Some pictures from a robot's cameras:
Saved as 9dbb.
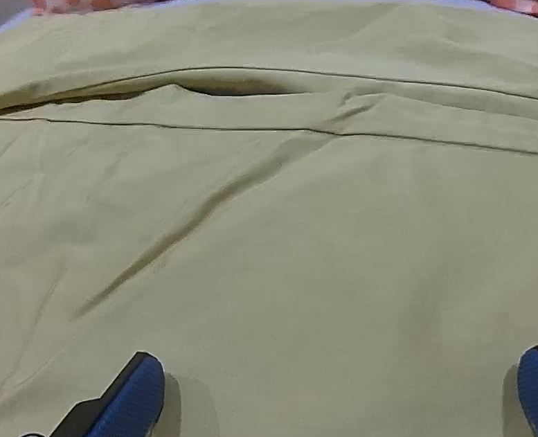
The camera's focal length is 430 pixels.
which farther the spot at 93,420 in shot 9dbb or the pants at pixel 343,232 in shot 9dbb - the pants at pixel 343,232 in shot 9dbb
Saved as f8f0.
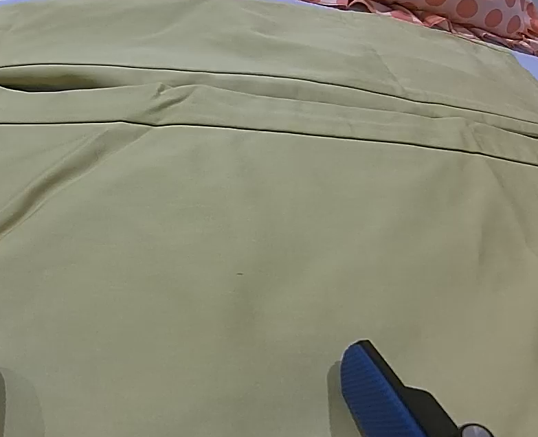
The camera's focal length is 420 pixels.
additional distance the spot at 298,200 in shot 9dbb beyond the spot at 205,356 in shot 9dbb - 4 cm
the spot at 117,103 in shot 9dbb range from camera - 24 cm
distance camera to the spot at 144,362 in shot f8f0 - 11 cm
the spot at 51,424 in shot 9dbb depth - 11 cm
